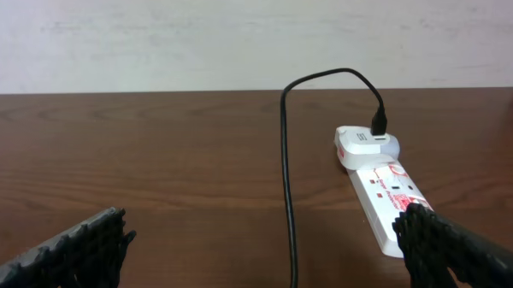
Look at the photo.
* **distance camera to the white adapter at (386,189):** 31.0 centimetres.
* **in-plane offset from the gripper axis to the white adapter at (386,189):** 14.6 centimetres to the right, then 11.5 centimetres down.
